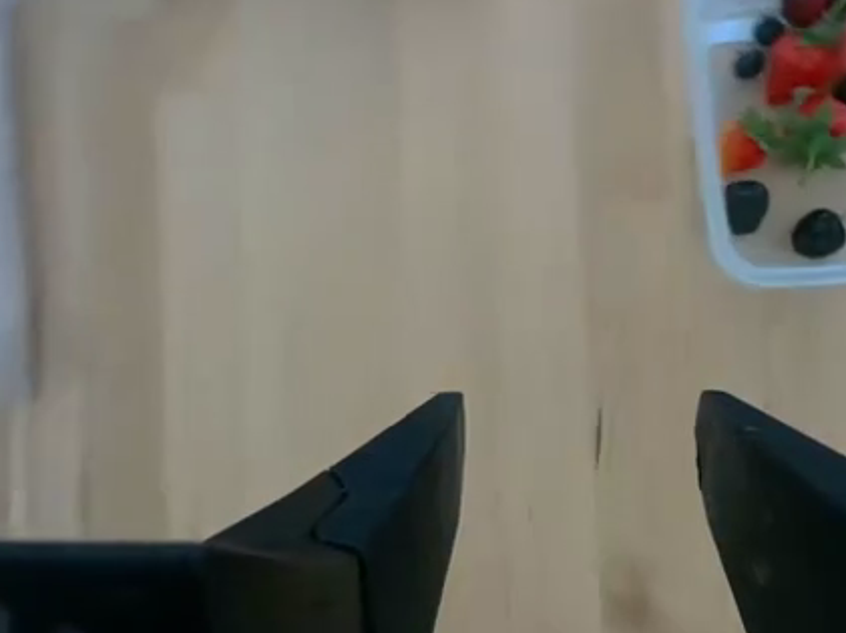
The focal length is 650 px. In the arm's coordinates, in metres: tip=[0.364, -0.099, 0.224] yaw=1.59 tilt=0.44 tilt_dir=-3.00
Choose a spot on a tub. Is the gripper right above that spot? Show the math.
Tub: pixel (842, 105)
Spot straight below the gripper: (557, 387)
Gap right in the picture ≈ 0.145 m
Gap up in the picture ≈ 0.139 m
Picture right, in the arm's axes = (cos(yaw), sin(yaw)) = (cos(1.59), sin(1.59)) = (-0.019, 1.000)
Picture up, in the arm's axes = (-sin(yaw), cos(yaw)) = (-1.000, -0.019)
Move = gap right · picture right + gap up · picture up = 0.145 · (-0.019, 1.000) + 0.139 · (-1.000, -0.019) = (-0.142, 0.142) m
New position = tip + move = (0.364, -0.099) + (-0.142, 0.142) = (0.222, 0.043) m
Distance to move = √((-0.142)² + 0.142²) = 0.201 m
Lined up (within 0.02 m)? 0.201 ≥ 0.02, so no
